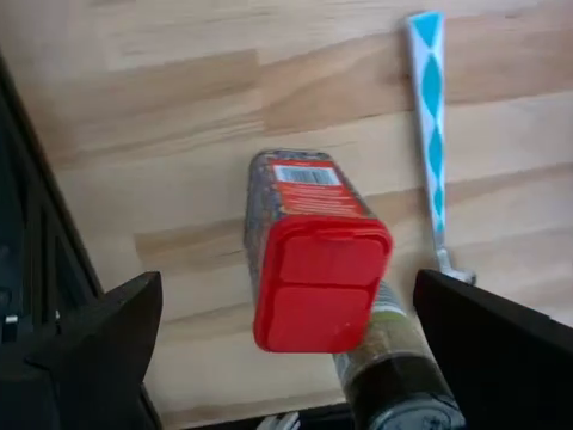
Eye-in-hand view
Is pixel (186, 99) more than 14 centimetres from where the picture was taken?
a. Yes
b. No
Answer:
a
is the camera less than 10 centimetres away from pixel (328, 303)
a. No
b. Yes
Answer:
a
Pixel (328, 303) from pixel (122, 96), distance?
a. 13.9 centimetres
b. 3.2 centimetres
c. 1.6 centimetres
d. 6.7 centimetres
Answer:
a
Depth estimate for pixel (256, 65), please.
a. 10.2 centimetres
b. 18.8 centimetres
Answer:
b
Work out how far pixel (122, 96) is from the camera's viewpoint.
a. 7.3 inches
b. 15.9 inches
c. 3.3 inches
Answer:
a
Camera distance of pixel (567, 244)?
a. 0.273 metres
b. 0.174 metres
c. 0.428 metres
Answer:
a
